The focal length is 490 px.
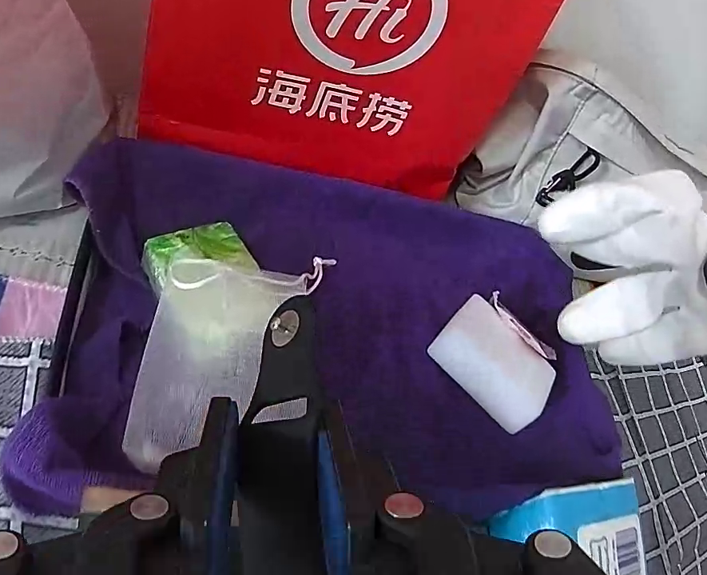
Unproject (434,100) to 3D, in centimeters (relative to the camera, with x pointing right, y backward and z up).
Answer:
(5.3, -28.8, 11.5)

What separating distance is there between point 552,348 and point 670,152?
0.743ft

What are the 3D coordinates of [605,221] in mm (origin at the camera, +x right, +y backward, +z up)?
(103, -179, 26)

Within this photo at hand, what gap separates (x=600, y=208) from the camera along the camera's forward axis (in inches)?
7.05

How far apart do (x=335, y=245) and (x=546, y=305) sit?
0.17m

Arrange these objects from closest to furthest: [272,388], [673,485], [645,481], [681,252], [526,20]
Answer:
[272,388] < [681,252] < [526,20] < [645,481] < [673,485]

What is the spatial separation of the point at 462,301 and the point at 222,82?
0.22 meters

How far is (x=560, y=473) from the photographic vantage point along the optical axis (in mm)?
284

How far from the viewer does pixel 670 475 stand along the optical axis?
0.36m

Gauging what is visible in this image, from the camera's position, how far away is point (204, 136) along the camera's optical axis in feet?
0.94

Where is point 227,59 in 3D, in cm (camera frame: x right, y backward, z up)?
(-6.6, -24.5, 12.7)

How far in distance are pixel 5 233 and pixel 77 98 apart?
9.1 cm

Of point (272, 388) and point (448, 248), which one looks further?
point (448, 248)

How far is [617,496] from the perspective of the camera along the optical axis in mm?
238

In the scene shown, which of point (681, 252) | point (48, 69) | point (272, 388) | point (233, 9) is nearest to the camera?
point (272, 388)

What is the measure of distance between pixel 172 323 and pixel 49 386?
0.07 meters

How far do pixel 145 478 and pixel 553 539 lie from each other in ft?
0.56

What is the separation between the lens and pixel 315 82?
265mm

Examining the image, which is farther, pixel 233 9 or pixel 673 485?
pixel 673 485

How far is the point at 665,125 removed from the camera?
1.235 feet

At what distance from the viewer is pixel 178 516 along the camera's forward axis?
74 millimetres

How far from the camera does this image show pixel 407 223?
0.35 metres

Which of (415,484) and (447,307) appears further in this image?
(447,307)
